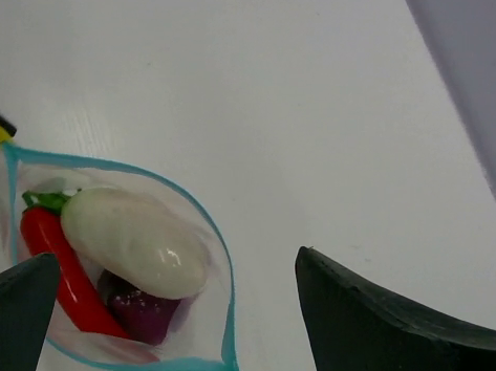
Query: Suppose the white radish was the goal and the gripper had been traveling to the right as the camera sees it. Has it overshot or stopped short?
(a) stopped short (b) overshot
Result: (b)
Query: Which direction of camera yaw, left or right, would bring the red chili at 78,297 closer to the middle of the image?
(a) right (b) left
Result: (b)
